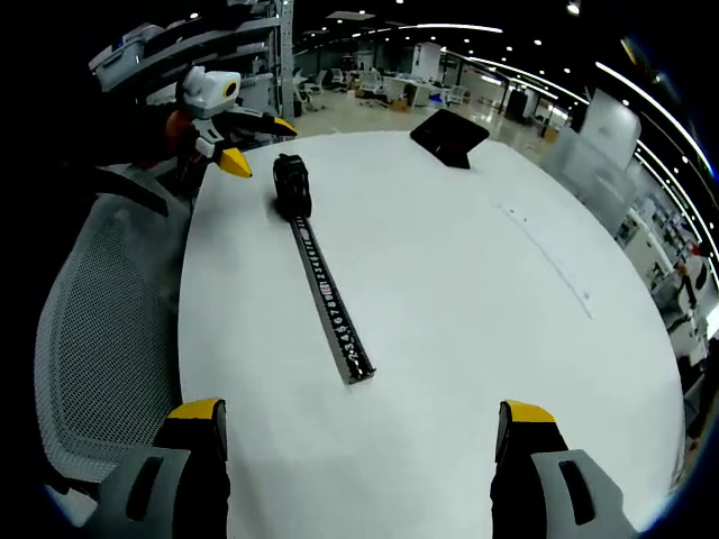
depth of the surface at (358, 243) (mm): 306
depth of the surface at (347, 386) (mm): 201
depth of the surface at (231, 301) (mm): 243
depth of the surface at (292, 341) (mm): 222
depth of the surface at (475, 194) (mm): 414
depth of the surface at (340, 124) (mm): 2668
measured distance the surface at (358, 243) to the surface at (347, 386) (mm): 181
